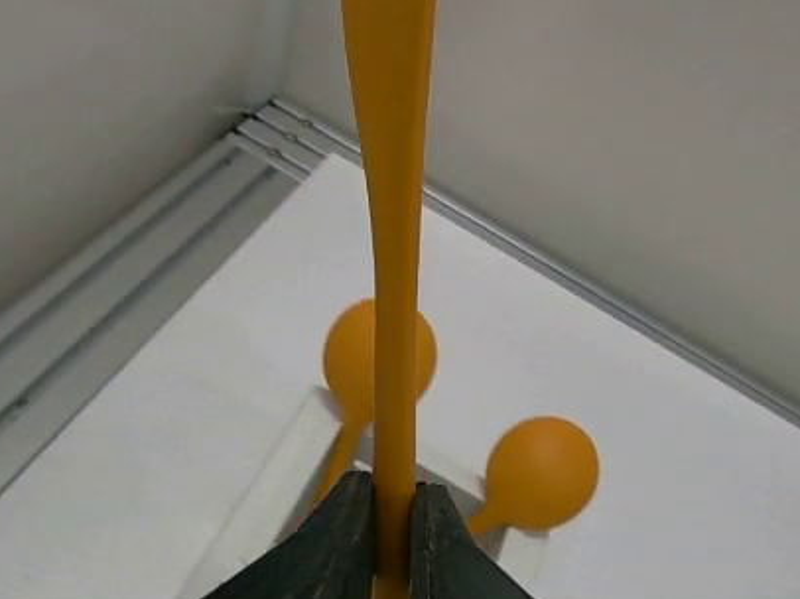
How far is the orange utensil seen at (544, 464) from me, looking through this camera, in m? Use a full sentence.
The estimated depth of the orange utensil seen at (544, 464) from the camera is 0.28 m.
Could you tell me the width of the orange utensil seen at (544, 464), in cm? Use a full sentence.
The width of the orange utensil seen at (544, 464) is 4 cm.
